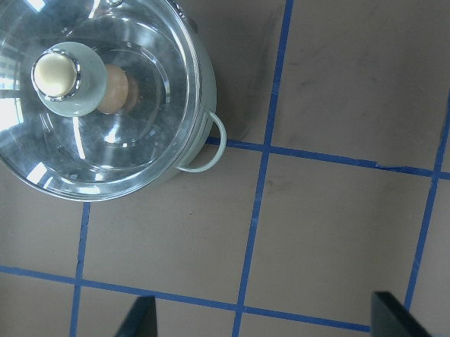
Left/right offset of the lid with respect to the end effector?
155mm to the left

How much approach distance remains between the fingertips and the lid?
166mm

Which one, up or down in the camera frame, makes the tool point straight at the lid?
Up

